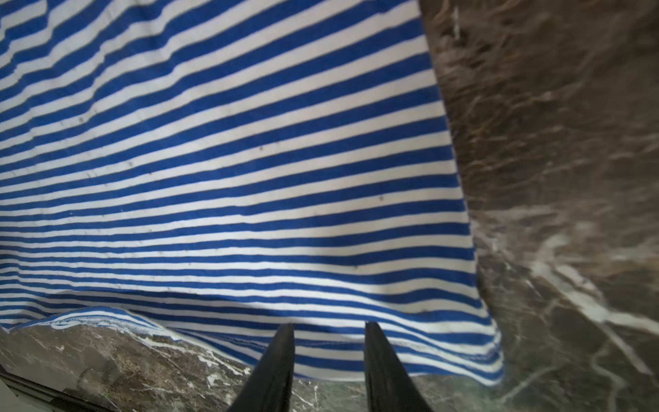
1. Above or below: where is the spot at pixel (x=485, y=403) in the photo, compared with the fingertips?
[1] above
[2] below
[2] below
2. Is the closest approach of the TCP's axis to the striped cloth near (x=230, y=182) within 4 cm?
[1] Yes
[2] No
[2] No
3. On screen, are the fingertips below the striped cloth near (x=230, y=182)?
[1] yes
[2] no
[1] yes
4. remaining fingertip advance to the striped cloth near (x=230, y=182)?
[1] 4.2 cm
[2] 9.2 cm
[1] 4.2 cm
